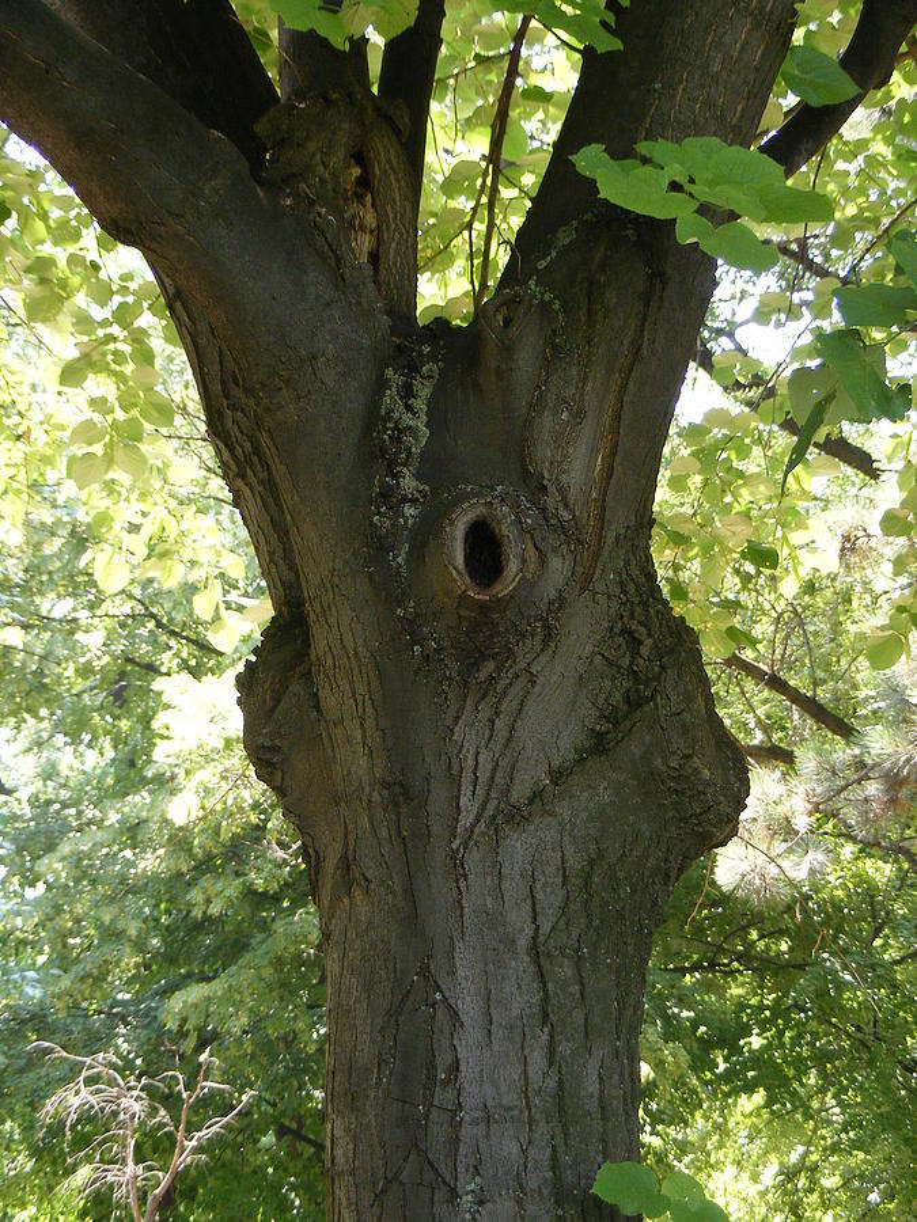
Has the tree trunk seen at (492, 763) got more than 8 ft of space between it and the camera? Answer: Nope
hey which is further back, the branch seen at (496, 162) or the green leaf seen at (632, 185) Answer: The branch
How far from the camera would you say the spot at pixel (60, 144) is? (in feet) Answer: Approximately 5.0 ft
